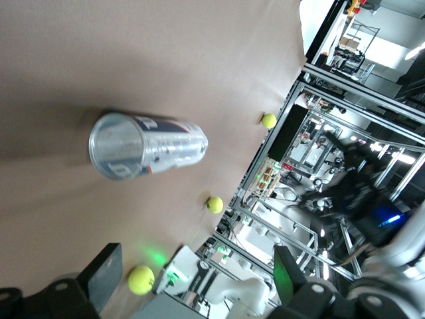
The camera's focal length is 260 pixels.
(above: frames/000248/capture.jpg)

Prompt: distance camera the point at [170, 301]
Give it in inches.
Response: 40.0

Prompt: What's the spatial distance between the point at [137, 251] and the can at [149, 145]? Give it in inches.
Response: 16.5

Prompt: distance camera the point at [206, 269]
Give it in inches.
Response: 41.4

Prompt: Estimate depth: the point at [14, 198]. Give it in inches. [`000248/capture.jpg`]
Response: 9.9

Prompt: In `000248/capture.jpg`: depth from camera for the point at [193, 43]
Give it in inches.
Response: 15.3

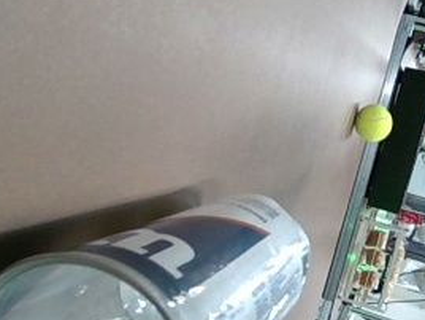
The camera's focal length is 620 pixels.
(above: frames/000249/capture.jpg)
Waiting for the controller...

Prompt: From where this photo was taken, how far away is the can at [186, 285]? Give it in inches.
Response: 7.5

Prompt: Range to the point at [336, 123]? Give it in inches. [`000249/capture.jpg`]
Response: 34.4

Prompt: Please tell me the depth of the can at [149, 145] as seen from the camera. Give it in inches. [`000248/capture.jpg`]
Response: 11.7

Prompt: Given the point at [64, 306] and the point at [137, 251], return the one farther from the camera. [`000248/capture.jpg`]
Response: point at [137, 251]

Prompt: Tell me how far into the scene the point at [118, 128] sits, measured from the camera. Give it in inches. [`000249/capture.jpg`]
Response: 9.5

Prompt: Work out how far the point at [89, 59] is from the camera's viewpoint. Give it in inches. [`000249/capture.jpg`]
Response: 8.2

